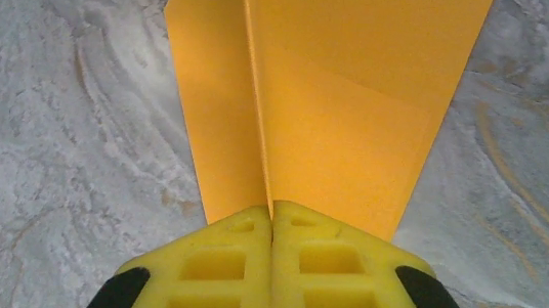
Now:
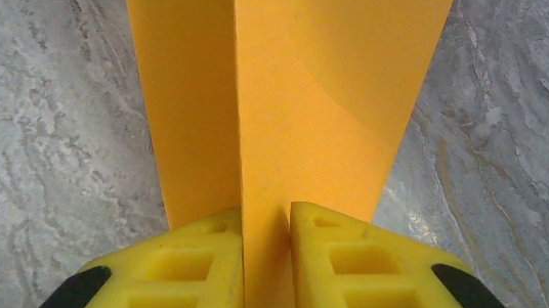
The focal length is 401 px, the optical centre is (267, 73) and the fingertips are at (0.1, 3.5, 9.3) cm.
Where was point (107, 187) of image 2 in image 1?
[135, 245]
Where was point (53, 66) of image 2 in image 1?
[82, 154]
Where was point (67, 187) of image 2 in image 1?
[107, 251]
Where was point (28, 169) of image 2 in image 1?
[79, 242]
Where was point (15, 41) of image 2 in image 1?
[56, 144]
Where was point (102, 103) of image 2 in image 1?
[121, 174]
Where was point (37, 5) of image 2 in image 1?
[65, 110]
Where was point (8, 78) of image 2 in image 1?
[56, 174]
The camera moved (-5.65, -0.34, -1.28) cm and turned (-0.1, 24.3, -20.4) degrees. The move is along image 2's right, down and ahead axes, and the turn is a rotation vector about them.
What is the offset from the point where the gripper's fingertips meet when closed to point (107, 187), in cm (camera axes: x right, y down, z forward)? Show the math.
Match in image 1: (135, 245)
Lens distortion: small
With the camera's turn undone = (135, 245) rotated by (0.1, -24.3, 20.4) degrees = (-176, 189)
Parallax in x = -176 - 107 = -283 px
Pixels from centre = -176 - 267 = -443 px
Depth = (focal length · move right - pixels from centre · move ahead) / parallax = (401 · (-5.65) - (-443) · (-1.28)) / (-283) = (-2265.65 - 567.04) / (-283) = -2832.69 / (-283) = 10.0 cm
Right of the camera = (x - centre x) · depth / focal length = (107 - 267) · 10.0 / 401 = -4.0 cm
Down from the camera = (y - centre y) · depth / focal length = (187 - 73) · 10.0 / 401 = 2.8 cm
Offset = (right, down, depth) - fingertips = (-4.0, 2.8, 10.0) - (0.1, 3.5, 9.3) = (-4.1, -0.7, 0.7) cm
Between the fingers? maybe
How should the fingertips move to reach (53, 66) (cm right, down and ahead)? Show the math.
Match in image 1: (82, 154)
Lens distortion: small
With the camera's turn undone = (82, 154) rotated by (0.1, -24.3, 20.4) degrees = (-219, 50)
Parallax in x = -219 - 53 = -272 px
Pixels from centre = -219 - 267 = -486 px
Depth = (focal length · move right - pixels from centre · move ahead) / parallax = (401 · (-5.65) - (-486) · (-1.28)) / (-272) = (-2265.65 - 622.08) / (-272) = -2887.73 / (-272) = 10.6 cm
Right of the camera = (x - centre x) · depth / focal length = (53 - 267) · 10.6 / 401 = -5.7 cm
Down from the camera = (y - centre y) · depth / focal length = (66 - 73) · 10.6 / 401 = -0.2 cm
Offset = (right, down, depth) - fingertips = (-5.7, -0.2, 10.6) - (0.1, 3.5, 9.3) = (-5.8, -3.7, 1.3) cm
Between the fingers? no
